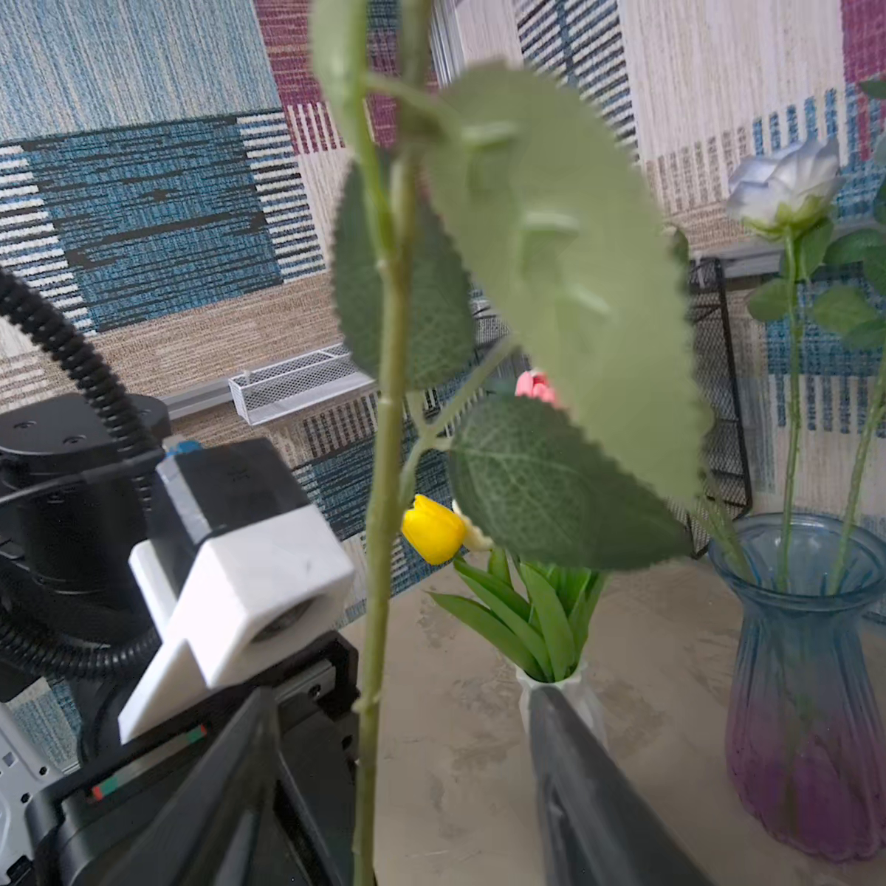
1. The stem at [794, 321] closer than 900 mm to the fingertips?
yes
